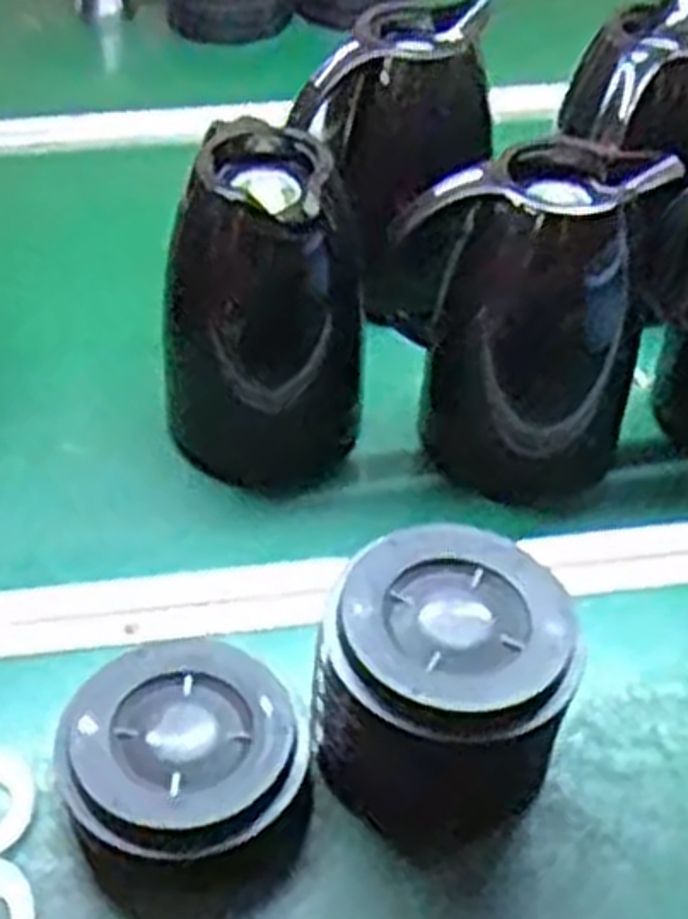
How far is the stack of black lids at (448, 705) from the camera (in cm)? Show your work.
Endpoints: (448, 523), (448, 847)
Real size ≈ 16.1 cm
Size in pixels = 847 − 523 = 324 px
Focal length ≈ 1280 px
Distance from the camera = focal length × real size / size in pixels = 1280 × 16.1 / 324 = 63.6 cm
